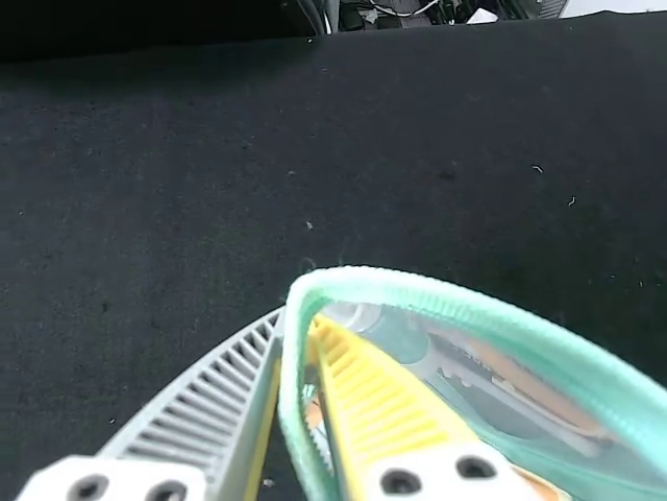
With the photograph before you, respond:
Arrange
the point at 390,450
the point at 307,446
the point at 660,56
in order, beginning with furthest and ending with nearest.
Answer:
the point at 660,56 → the point at 307,446 → the point at 390,450

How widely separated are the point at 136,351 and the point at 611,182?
290 mm

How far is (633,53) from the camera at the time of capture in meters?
0.306

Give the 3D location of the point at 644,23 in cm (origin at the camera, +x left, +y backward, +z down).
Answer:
(-21.3, -31.2, -14.6)

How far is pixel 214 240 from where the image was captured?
0.906 feet

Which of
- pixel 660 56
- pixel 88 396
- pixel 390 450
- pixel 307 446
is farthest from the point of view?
pixel 660 56

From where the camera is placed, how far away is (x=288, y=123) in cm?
29.6

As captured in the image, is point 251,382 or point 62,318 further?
point 62,318

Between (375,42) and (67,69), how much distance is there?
0.202 metres

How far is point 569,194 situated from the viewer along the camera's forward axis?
28.0 cm

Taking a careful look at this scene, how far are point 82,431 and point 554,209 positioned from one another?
0.288 meters

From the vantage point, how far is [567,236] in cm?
27.3

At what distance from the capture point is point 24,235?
279 mm

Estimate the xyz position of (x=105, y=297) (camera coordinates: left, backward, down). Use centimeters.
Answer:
(12.2, -26.8, 3.0)

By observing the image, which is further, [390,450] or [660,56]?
[660,56]

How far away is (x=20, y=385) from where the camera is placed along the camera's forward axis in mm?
256

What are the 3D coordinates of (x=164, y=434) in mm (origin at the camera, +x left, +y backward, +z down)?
(29, -86, 34)

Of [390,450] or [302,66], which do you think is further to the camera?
[302,66]

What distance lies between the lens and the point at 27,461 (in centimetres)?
24.5

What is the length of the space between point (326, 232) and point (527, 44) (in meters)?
0.182

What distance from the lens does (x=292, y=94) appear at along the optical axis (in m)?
0.301

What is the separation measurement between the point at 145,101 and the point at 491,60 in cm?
22.3

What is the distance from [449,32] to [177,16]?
0.581 feet
